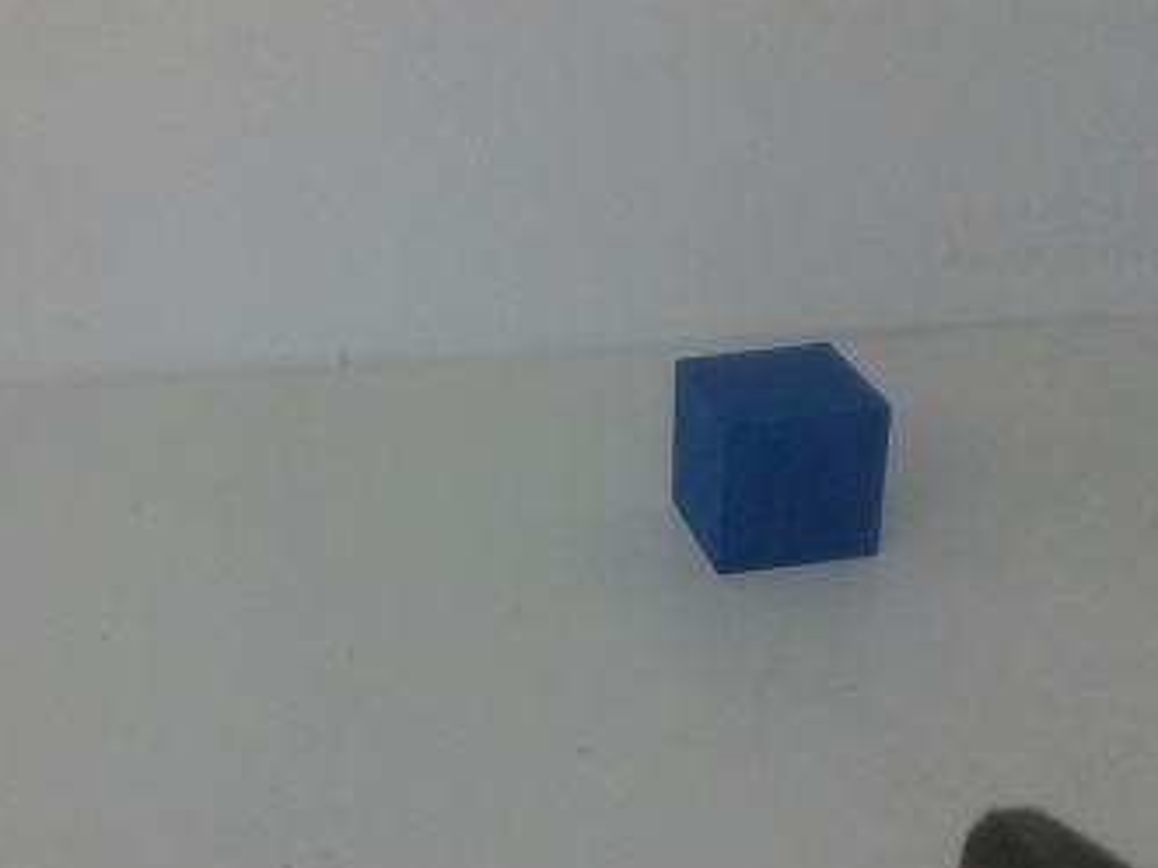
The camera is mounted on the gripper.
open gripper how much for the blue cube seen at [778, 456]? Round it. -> 0.06 m
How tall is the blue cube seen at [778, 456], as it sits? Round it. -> 0.05 m
